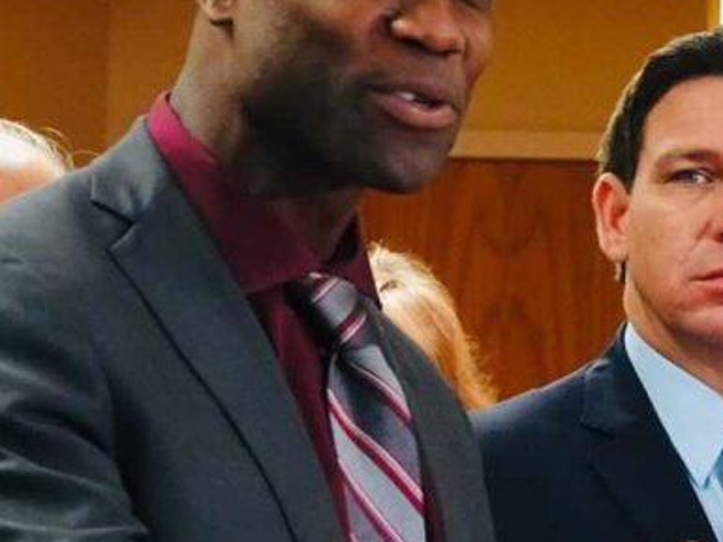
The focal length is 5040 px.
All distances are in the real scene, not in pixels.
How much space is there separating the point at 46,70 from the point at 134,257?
36.7ft

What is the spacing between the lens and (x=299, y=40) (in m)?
2.49

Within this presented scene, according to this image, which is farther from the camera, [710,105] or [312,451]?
[710,105]

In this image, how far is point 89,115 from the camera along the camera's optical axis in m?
14.1

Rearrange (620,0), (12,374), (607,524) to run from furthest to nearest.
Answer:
(620,0), (607,524), (12,374)

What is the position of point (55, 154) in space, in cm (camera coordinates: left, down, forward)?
(32, -12, 529)

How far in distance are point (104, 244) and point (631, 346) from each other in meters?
1.91

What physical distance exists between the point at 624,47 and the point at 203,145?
11.4 m

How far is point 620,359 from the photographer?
4.42 m

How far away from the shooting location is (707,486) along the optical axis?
4305 millimetres

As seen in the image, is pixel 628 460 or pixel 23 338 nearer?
pixel 23 338

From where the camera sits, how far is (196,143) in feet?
8.62

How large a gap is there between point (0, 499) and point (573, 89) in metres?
11.7

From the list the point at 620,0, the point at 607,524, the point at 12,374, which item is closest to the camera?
the point at 12,374

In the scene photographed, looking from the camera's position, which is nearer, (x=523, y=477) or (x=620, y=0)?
(x=523, y=477)

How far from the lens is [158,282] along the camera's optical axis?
99.3 inches

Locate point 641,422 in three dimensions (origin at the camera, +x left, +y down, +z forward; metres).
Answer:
(-0.24, 0.13, 4.32)

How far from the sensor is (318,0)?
8.15 feet

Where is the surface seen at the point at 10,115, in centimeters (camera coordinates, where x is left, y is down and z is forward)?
(93, -41, 1336)

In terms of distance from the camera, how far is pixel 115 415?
243 centimetres

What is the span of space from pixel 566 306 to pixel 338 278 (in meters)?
11.2

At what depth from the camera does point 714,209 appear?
4282 millimetres

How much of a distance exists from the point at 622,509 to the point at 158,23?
10160 millimetres
